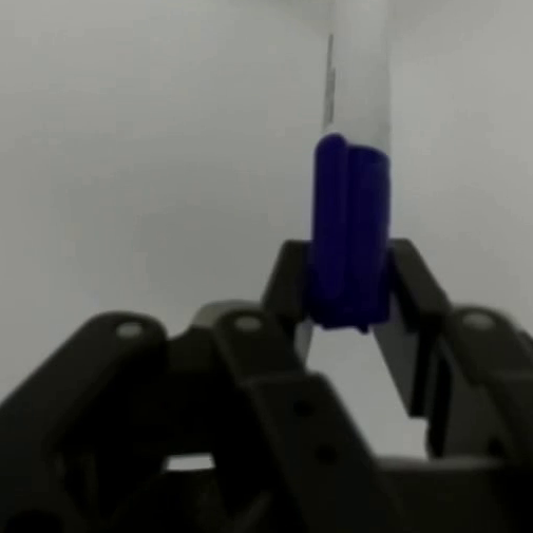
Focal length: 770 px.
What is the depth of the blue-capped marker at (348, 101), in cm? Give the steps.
Actual span: about 1.4 cm
Edge pixels: (324, 101), (388, 102)
Span in the image = sqrt((388 - 324)^2 + (102 - 101)^2) = 64 px
Depth = focal length * actual span / span in the image = 770 * 1.4 / 64 = 16.8 cm
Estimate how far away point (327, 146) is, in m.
0.17
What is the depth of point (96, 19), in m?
0.36
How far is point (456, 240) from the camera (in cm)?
38.4
